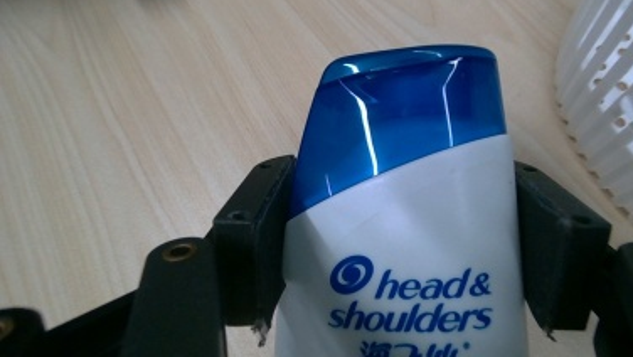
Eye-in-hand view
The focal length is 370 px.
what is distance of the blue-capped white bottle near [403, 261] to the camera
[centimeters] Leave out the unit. 7.4
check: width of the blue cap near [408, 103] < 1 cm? Nope
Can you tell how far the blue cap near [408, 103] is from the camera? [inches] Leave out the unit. 3.1
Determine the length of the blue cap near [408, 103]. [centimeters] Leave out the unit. 4.7
